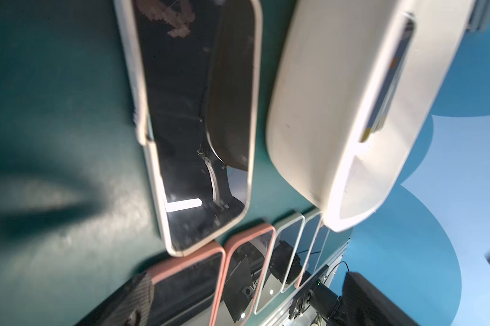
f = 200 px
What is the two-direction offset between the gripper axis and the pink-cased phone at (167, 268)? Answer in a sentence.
The gripper should go 58 millimetres to the left and 38 millimetres down.
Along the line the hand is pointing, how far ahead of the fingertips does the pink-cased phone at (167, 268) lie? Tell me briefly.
Something like 32 millimetres.
